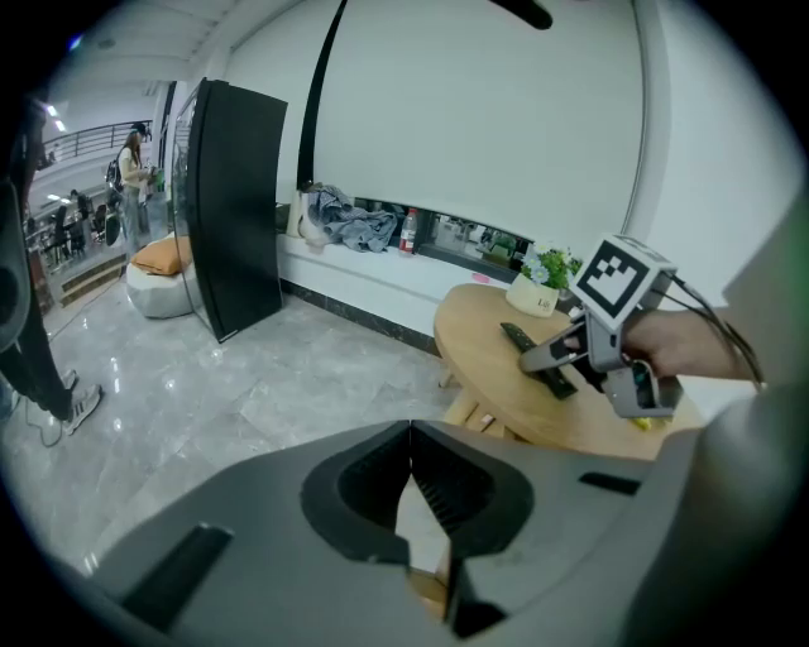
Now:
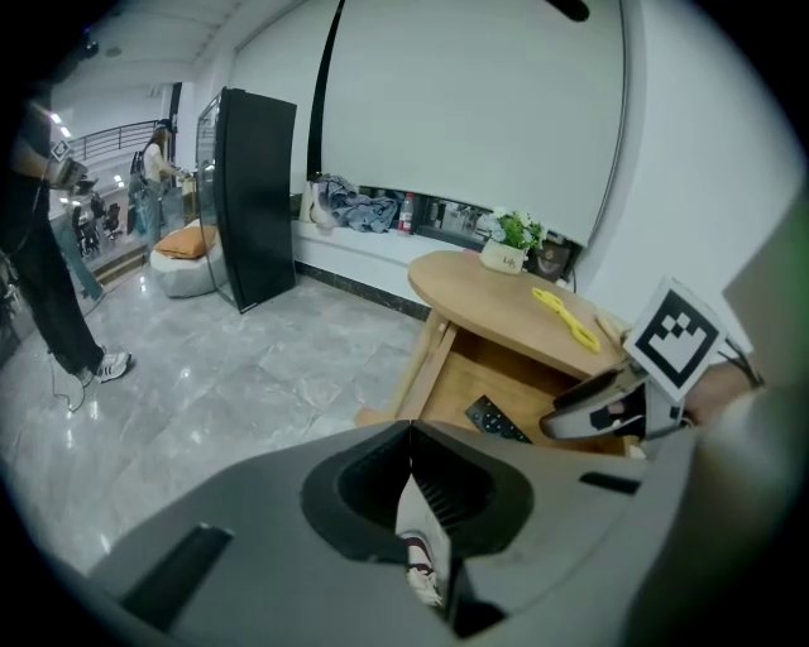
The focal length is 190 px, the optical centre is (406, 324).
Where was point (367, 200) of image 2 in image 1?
[363, 214]
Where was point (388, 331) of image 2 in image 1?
[389, 367]
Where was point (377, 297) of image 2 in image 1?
[374, 324]
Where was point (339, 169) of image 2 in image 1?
[332, 179]
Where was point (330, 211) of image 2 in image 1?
[321, 226]
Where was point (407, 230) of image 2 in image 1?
[409, 250]
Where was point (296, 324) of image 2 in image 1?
[282, 358]
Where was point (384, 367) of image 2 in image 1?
[388, 414]
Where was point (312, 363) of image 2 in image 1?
[303, 412]
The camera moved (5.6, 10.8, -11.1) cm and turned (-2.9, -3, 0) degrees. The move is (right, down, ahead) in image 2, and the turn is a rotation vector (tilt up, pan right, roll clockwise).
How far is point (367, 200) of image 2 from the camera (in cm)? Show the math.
Same point in image 1: (363, 214)
Lens distortion: too large to triangulate
Estimated depth ≈ 94.9 cm
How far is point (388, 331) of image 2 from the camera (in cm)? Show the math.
Same point in image 1: (389, 367)
Lens distortion: small
Without the rotation = (389, 367) rotated by (2.9, 3, 0) degrees = (399, 357)
Disparity in y = 357 - 331 = 26 px
Pixels from centre = 357 - 324 = 33 px
Depth = (focal length × move down - pixels from centre × move ahead) / disparity = (190 × 10.8 - 33 × (-11.1)) / 26 = (2052 - (-366.3)) / 26 = 2418.3 / 26 = 93.0 cm
